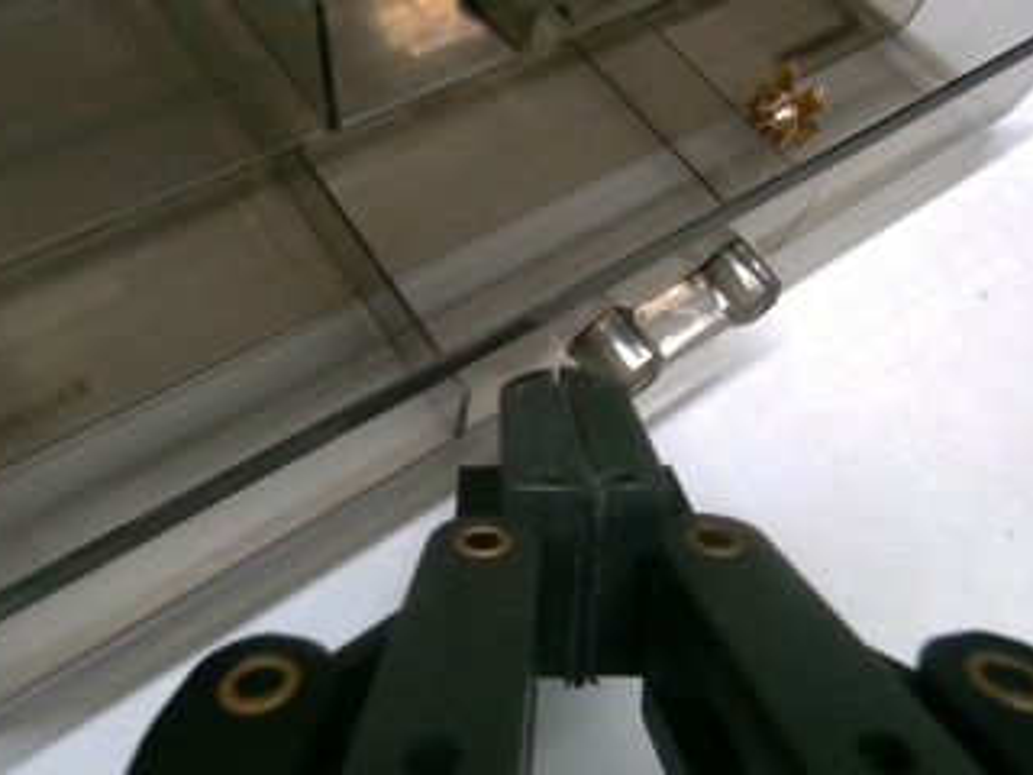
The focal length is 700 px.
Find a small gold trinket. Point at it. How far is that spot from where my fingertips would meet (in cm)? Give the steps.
Where the fingertips would meet: at (544, 434), depth ≈ 11.4 cm
Small gold trinket: at (782, 111), depth ≈ 14.8 cm
Ahead = object depth − fingertip depth = 14.8 − 11.4 = 3.4 cm
Right of the fingertips ≈ 5.4 cm
Down from the fingertips ≈ -6.6 cm
Straight-line distance = √(ahead² + right² + down²) = √(3.4² + 5.4² + (-6.6)²) = 9.2 cm
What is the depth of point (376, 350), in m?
0.12
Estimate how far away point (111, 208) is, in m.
0.13
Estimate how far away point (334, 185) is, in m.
0.13
